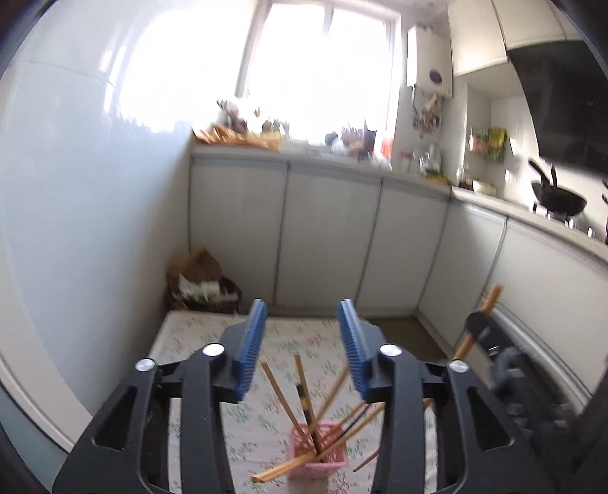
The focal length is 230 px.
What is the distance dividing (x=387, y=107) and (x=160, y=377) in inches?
72.13

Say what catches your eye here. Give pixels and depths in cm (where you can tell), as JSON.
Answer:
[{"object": "pink lattice holder", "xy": [318, 454]}, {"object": "flower-patterned table", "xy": [198, 334], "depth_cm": 50.8}]

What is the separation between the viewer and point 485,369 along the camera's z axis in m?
0.633

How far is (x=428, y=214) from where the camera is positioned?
1005mm

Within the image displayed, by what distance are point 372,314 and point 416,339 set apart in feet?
0.908

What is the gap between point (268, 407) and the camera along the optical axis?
0.369 m

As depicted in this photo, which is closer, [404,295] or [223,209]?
[223,209]

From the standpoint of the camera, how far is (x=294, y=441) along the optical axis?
238 mm

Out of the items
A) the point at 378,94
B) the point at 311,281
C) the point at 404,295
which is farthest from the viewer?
the point at 378,94

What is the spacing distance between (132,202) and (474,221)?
4.007 feet

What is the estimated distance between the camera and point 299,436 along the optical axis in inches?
10.05

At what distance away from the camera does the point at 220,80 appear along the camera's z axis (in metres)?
0.911

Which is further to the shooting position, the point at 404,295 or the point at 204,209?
the point at 404,295

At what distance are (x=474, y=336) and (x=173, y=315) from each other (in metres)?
0.650

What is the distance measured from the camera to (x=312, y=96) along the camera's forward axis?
52.79 inches

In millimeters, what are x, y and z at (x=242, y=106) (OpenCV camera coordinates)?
(-374, -863, 1200)

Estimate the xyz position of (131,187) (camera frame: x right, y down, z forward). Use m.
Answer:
(-0.416, -0.147, 0.437)

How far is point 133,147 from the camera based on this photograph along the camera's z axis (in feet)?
1.329
